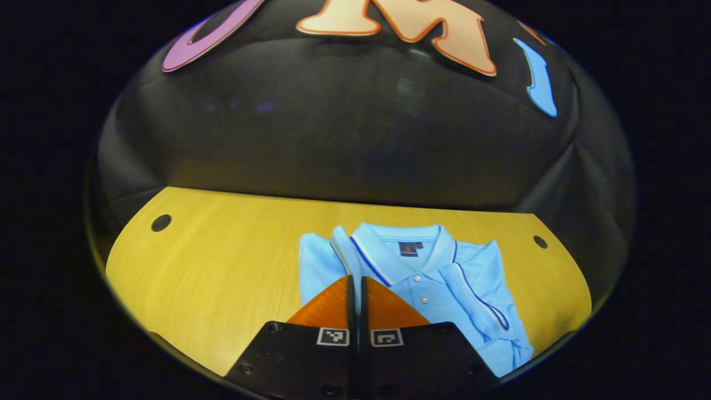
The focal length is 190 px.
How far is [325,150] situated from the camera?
264 mm

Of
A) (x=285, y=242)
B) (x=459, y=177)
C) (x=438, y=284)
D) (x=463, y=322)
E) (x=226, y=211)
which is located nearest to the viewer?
(x=463, y=322)

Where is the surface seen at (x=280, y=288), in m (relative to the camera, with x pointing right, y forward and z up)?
(-0.078, 0.161, -0.104)

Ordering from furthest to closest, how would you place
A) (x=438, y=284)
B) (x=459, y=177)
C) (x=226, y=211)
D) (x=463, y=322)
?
(x=459, y=177), (x=226, y=211), (x=438, y=284), (x=463, y=322)

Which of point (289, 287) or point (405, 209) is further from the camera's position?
point (405, 209)

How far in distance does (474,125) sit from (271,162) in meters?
0.345

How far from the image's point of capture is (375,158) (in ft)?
0.916

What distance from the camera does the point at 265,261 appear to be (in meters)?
0.188

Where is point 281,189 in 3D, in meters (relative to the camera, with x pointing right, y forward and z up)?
(-0.126, 0.300, 0.020)

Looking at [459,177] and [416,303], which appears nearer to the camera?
[416,303]

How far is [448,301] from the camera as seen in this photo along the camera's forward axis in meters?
0.156

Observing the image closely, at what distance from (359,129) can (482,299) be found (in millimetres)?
301

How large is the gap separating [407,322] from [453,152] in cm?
29.8

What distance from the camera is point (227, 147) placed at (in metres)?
0.239

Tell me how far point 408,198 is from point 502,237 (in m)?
0.210

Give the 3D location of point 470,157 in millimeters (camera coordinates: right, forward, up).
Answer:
(209, 284, 90)

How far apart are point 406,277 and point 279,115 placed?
0.291 meters

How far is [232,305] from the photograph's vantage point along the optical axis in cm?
12.7

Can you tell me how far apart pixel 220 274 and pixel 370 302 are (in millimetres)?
177

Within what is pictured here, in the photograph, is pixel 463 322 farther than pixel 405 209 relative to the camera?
No

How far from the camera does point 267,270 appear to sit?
0.177 metres

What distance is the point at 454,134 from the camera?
0.846 ft

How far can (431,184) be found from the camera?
31.5cm
